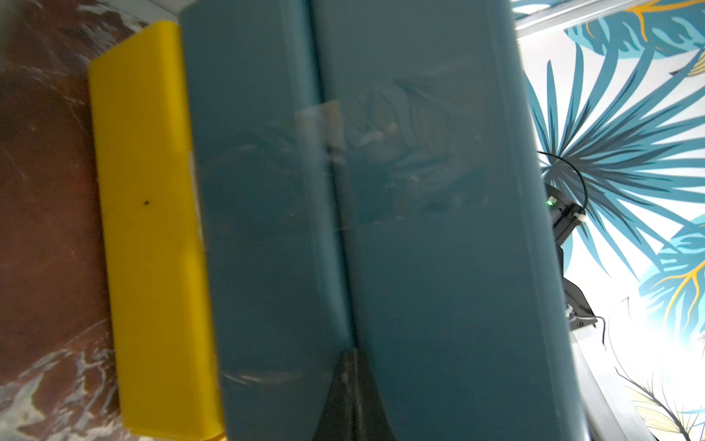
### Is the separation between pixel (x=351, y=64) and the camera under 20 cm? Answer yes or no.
yes

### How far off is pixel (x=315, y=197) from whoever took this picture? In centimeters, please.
Approximately 9.5 cm.

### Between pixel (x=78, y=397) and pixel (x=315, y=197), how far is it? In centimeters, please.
The distance is about 16.6 cm.

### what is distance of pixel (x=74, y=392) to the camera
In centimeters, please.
Approximately 12.9 cm.

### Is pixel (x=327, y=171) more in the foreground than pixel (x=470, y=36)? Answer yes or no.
no

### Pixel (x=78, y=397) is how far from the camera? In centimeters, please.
Looks like 13.0 cm.

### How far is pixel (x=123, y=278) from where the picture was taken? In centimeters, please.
It's 13.4 cm away.

